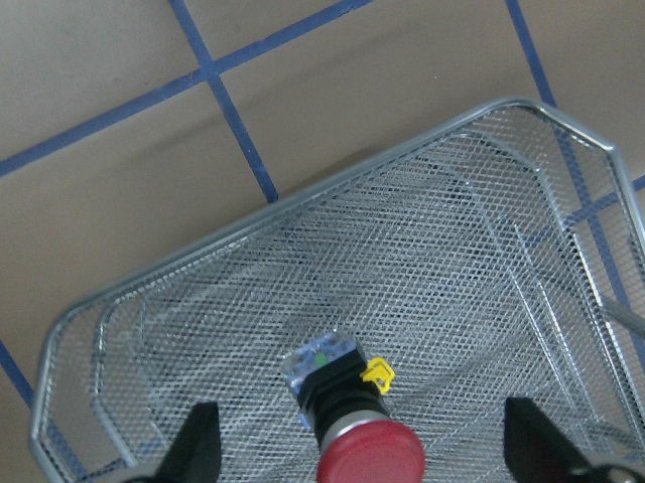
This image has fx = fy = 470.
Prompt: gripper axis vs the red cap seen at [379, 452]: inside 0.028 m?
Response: No

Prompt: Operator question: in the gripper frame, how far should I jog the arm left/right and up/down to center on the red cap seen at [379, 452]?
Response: 1.2 cm right, 3.9 cm down.

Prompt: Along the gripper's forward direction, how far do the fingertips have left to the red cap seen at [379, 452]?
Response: 4.1 cm forward.

